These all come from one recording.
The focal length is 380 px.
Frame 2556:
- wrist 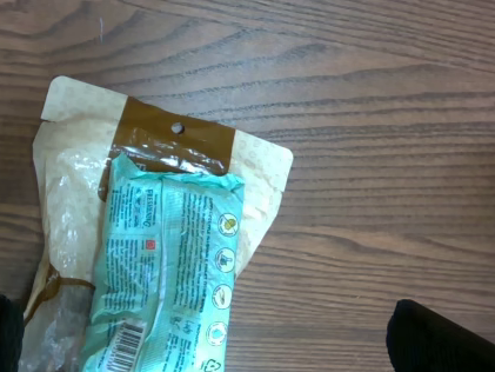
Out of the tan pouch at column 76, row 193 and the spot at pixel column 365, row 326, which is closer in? The tan pouch at column 76, row 193, by the look of it.
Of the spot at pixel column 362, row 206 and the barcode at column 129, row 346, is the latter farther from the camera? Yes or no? no
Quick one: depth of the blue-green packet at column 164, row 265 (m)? Close to 0.197m.
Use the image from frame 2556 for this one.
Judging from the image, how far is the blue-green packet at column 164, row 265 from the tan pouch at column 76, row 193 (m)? They're about 0.062m apart.
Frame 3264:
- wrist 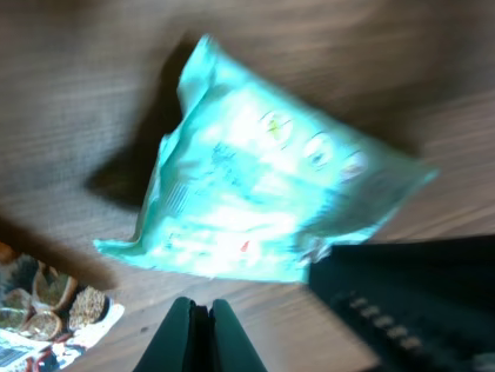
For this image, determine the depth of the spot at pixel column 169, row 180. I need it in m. 0.122m from the camera.
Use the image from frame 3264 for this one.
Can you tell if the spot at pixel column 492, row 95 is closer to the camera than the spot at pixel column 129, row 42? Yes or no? no
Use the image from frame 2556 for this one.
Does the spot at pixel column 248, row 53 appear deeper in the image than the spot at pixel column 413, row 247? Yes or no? no
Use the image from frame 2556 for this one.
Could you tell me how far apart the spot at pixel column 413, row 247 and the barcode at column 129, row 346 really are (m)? About 0.212m.
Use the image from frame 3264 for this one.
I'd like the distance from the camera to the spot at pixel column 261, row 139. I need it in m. Its depth is about 0.127m.
